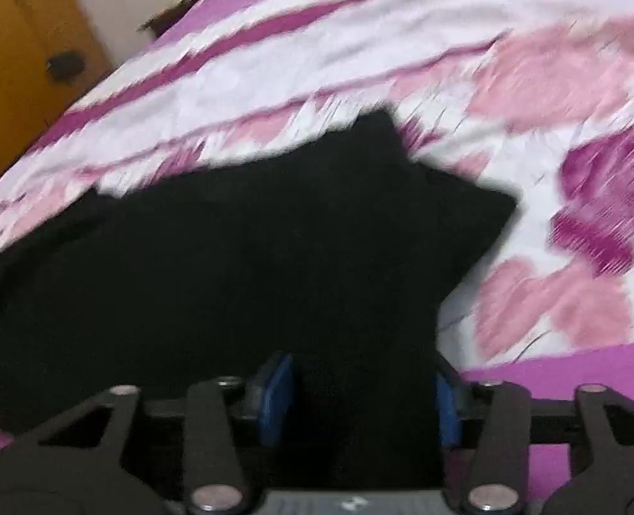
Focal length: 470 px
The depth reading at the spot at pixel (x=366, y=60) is 40 centimeters.
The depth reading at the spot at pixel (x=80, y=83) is 241 centimeters.
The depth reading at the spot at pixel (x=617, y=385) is 14 centimeters.
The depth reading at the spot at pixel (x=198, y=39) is 91 centimeters.
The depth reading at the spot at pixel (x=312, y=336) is 18 centimeters.
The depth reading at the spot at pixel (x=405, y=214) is 20 centimeters.
